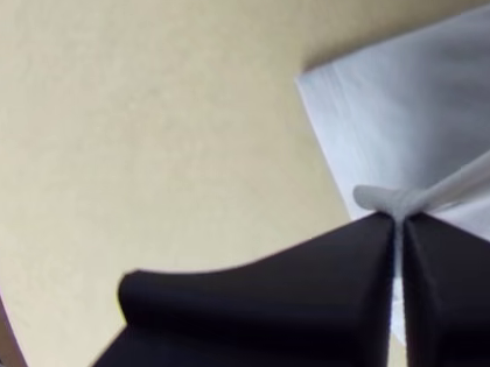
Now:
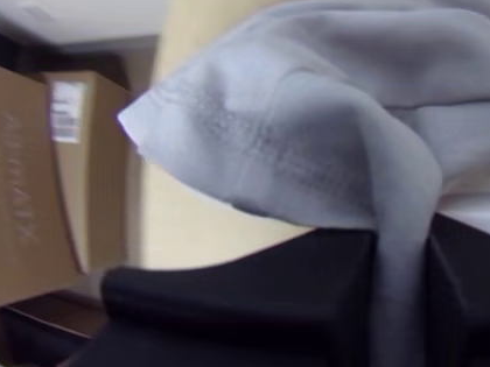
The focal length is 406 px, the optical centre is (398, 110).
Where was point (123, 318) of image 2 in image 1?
on the gripper
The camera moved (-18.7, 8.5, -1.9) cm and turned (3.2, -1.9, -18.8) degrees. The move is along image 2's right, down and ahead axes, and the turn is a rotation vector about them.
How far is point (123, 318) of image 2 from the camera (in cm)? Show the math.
Same point in image 1: it moves with the camera, so can't triangulate
Depth ≈ 3.8 cm
